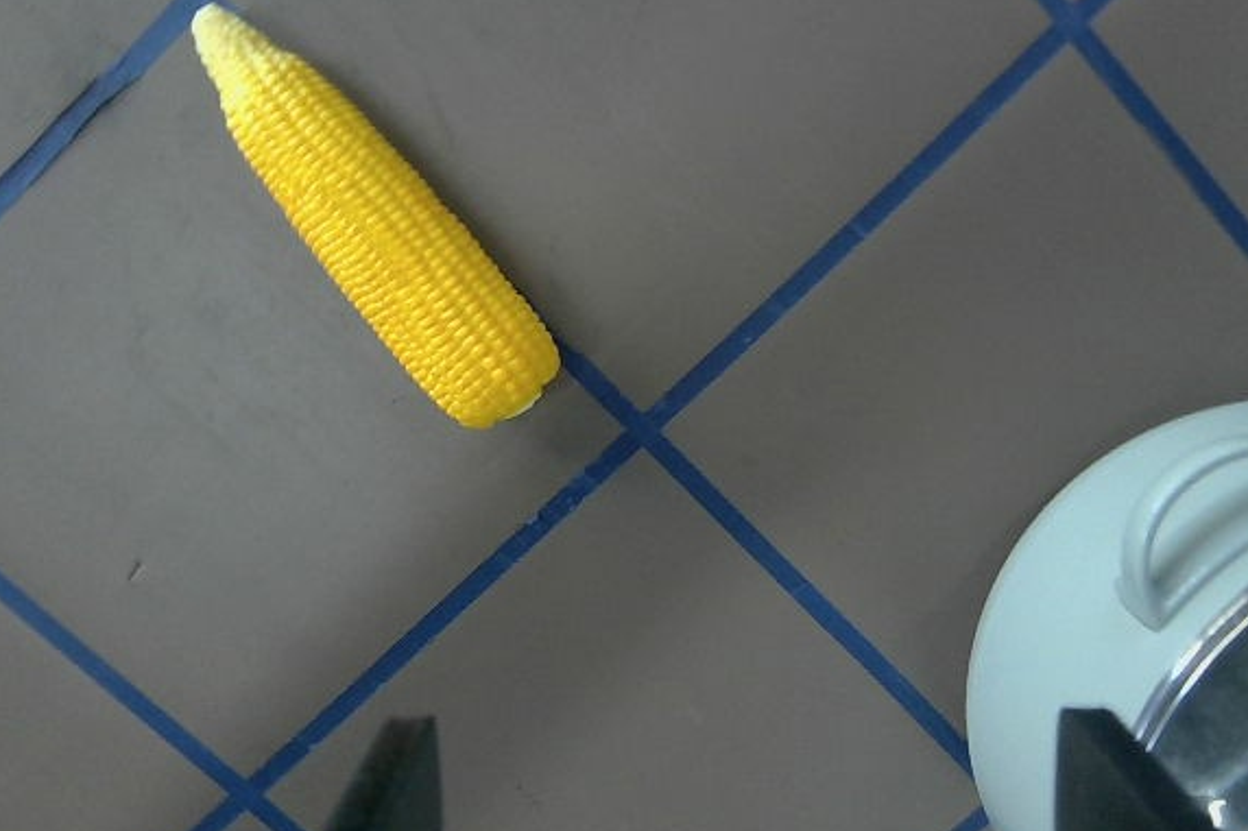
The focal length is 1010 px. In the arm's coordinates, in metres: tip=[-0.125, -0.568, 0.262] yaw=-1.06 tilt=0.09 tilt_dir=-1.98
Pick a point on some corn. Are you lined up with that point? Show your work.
Corn: pixel (400, 256)
Going straight down, the gripper lands at: (655, 400)
Offset right in the picture: about -0.092 m
Offset up in the picture: about 0.064 m
Picture right, in the arm's axes = (cos(yaw), sin(yaw)) = (cos(-1.06), sin(-1.06)) = (0.489, -0.872)
Picture up, in the arm's axes = (-sin(yaw), cos(yaw)) = (0.872, 0.489)
Move = offset right * picture right + offset up * picture up = -0.092 * (0.489, -0.872) + 0.064 * (0.872, 0.489) = (0.011, 0.112) m
New position = tip + move = (-0.125, -0.568) + (0.011, 0.112) = (-0.114, -0.456) m
Distance to move = sqrt(0.011^2 + 0.112^2) = 0.113 m
Lined up (within 0.02 m)? 0.113 >= 0.02, so no
